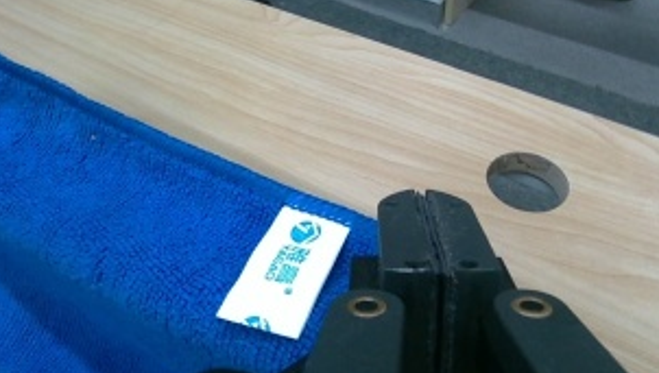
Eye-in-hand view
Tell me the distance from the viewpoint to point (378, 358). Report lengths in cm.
Around 5.9 centimetres.

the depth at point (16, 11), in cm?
Approximately 45.5 centimetres.

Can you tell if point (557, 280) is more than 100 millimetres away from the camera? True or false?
True

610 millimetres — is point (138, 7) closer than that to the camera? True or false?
True

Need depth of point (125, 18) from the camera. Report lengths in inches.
It's about 17.3 inches away.

